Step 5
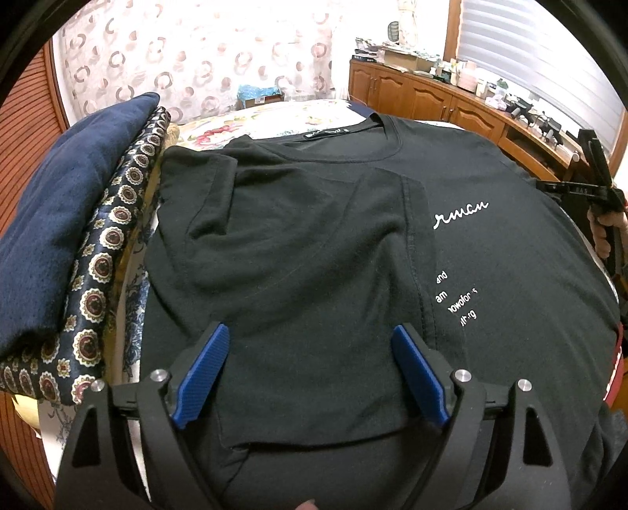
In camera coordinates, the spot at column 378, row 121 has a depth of 29.0 centimeters.
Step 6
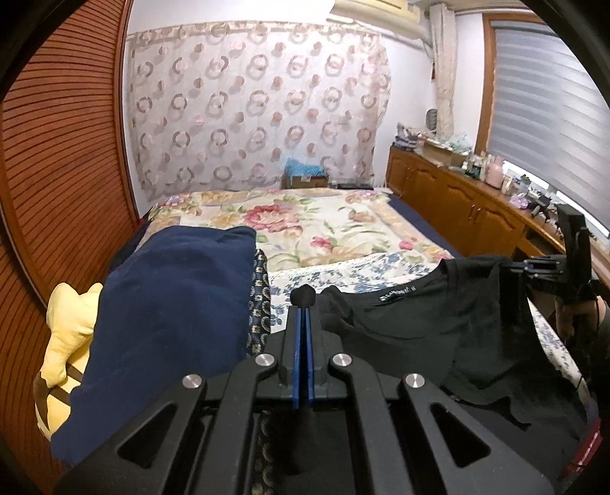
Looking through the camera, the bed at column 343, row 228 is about 104.6 centimeters away.
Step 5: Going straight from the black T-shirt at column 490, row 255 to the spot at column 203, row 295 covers 20.6 centimeters.
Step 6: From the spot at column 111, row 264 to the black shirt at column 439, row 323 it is 97.3 centimeters.
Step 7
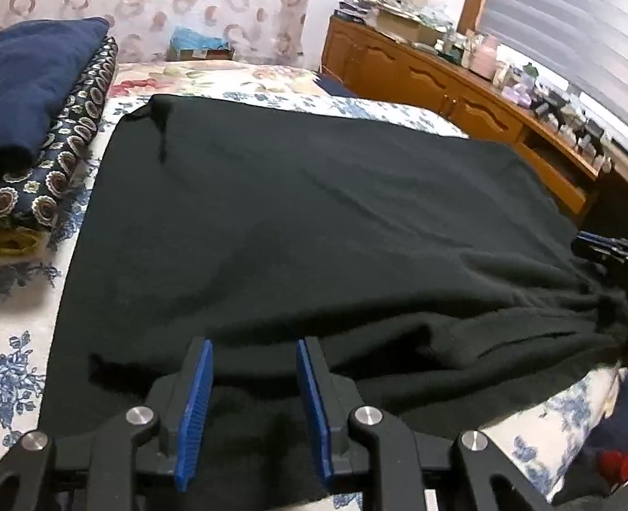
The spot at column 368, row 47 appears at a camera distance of 180.7 centimeters.
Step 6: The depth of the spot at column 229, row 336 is 15.8 centimeters.
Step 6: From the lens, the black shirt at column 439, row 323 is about 27.8 centimeters away.
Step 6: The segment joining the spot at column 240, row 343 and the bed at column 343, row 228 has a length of 93.1 centimeters.
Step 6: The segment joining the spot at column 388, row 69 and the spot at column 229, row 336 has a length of 234.0 centimeters.
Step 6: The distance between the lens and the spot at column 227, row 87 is 140.9 centimeters.
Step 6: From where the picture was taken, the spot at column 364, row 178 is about 210.8 centimeters away.
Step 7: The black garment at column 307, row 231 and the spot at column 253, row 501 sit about 15.5 centimeters from each other.
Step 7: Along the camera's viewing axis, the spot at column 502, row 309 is 22.2 centimeters out.
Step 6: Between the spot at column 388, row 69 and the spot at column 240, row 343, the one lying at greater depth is the spot at column 388, row 69.
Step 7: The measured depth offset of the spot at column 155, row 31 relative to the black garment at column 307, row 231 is 134.5 centimeters.
